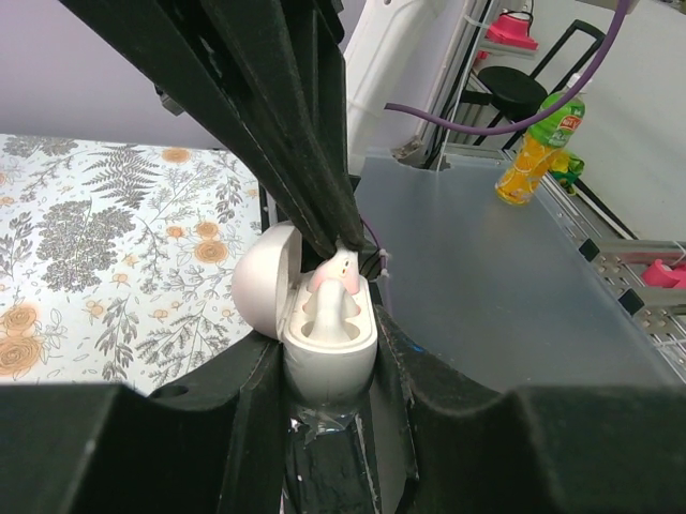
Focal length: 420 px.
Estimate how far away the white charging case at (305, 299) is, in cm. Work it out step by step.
Physical size: about 4.7 cm
Edge pixels: (262, 235), (365, 389)
Apparent size = sqrt((365 - 262)^2 + (389 - 235)^2) = 185 px
Depth = focal length * physical size / apparent size = 420 * 4.7 / 185 = 10.7 cm
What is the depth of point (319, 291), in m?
0.108
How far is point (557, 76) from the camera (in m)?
1.807
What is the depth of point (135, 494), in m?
0.035
